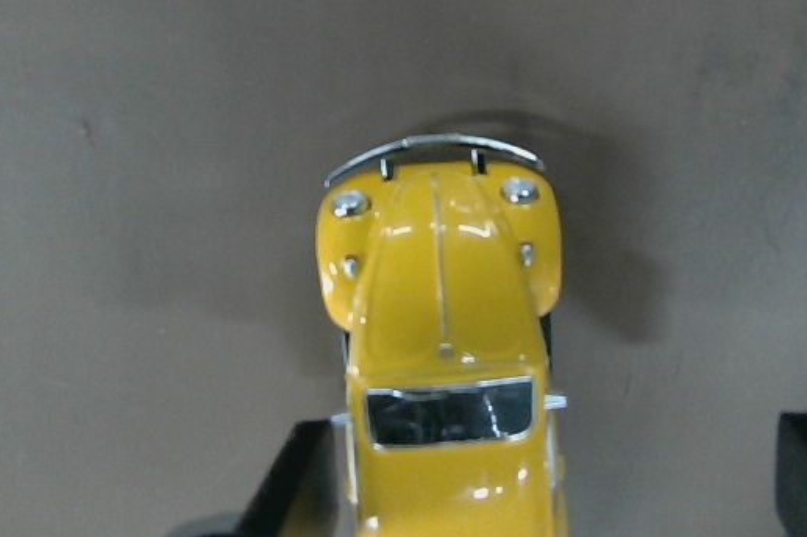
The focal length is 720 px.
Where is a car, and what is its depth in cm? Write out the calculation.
Pixel: (439, 244)
Edge pixels: (345, 346), (548, 340)
Size in the image = sqrt((548 - 345)^2 + (346 - 340)^2) = 203 px
Actual size ≈ 3.7 cm
Depth = focal length * actual size / size in the image = 720 * 3.7 / 203 = 13.1 cm
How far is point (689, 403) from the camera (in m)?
0.177
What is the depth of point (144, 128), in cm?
14.8
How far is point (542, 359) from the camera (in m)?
0.131
